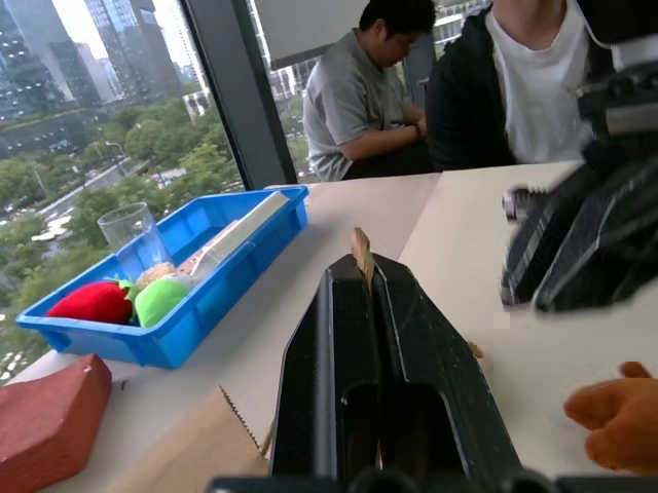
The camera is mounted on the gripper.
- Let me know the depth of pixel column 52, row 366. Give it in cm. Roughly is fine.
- It's about 44cm away.
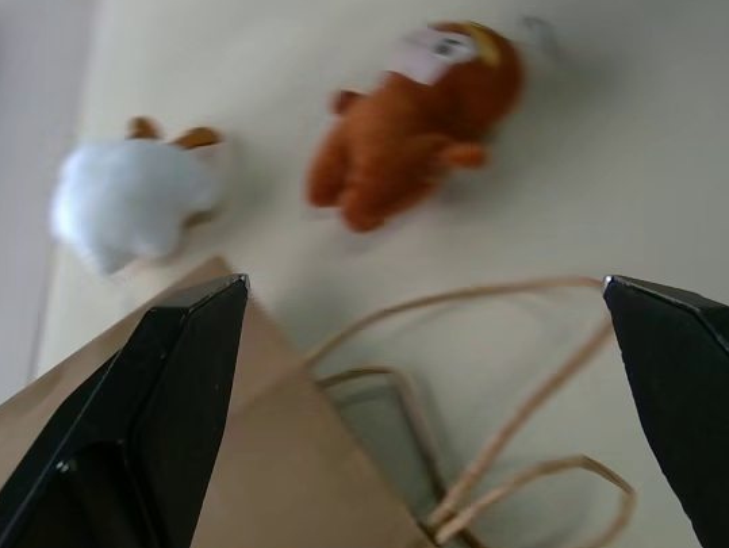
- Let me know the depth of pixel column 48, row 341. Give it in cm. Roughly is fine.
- It's about 27cm away.
